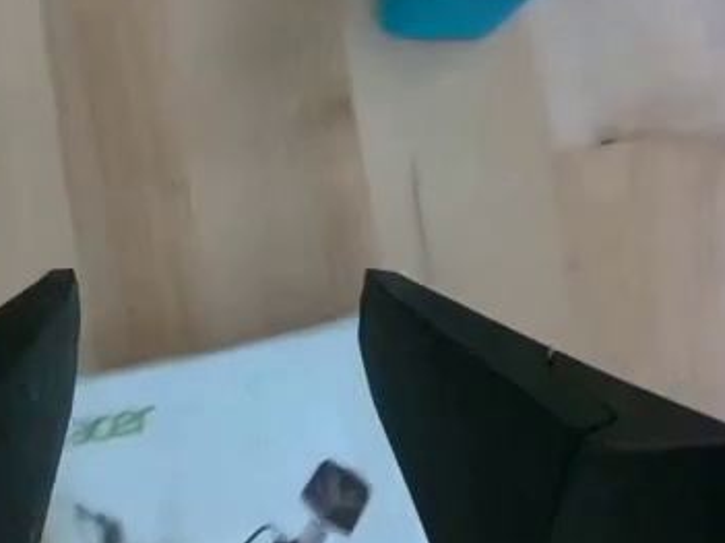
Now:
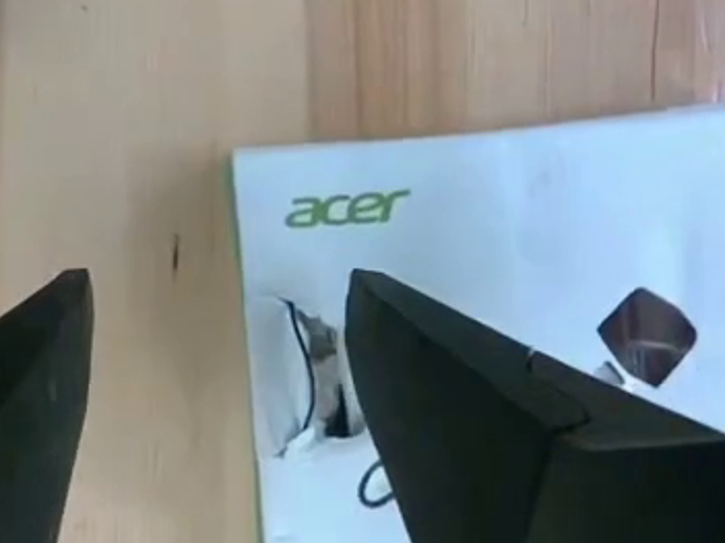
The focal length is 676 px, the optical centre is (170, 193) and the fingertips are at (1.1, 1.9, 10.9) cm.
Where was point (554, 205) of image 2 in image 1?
[257, 405]
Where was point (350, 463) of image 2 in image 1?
out of view
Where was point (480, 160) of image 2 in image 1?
[203, 376]
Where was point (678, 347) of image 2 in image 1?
[358, 503]
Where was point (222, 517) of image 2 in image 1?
out of view
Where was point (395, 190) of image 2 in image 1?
[144, 407]
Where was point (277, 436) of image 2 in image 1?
out of view
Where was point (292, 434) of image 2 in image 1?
out of view
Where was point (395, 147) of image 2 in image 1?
[143, 374]
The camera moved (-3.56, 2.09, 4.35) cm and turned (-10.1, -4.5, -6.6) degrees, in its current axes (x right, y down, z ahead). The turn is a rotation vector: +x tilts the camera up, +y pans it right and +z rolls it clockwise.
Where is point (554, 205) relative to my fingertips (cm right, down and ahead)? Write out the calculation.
Match in image 1: (257, 405)
Lens distortion: small
With the camera's turn undone = (257, 405) rotated by (10.1, 4.5, 6.6) degrees = (289, 293)
Shift in x = 289 − 554 = -265 px
Pixels from centre = 289 − 170 = 119 px
Depth = (focal length × move right − pixels from centre × move ahead) / shift = (676 × (-3.56) − 119 × 4.35) / (-265) = (-2406.56 − 517.65) / (-265) = -2924.21 / (-265) = 11.0 cm
Right of the camera = (x − centre x) × depth / focal length = (554 − 170) × 11.0 / 676 = 6.2 cm
Down from the camera = (y − centre y) × depth / focal length = (205 − 193) × 11.0 / 676 = 0.2 cm
From the fingertips = (right, down, depth) − fingertips = (6.2, 0.2, 11.0) − (1.1, 1.9, 10.9) = (5.1, -1.7, 0.1) cm
Between the fingers? no
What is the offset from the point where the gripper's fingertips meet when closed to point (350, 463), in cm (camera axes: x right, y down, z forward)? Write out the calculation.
Match in image 1: out of view, so can't triangulate
Depth by eye ≈ 11.8 cm
Right of the camera = (x − centre x) × depth / focal length = (350 − 170) × 11.8 / 676 = 3.1 cm
Down from the camera = (y − centre y) × depth / focal length = (463 − 193) × 11.8 / 676 = 4.7 cm
From the fingertips = (right, down, depth) − fingertips = (3.1, 4.7, 11.8) − (1.1, 1.9, 10.9) = (2.0, 2.8, 0.9) cm
Between the fingers? no
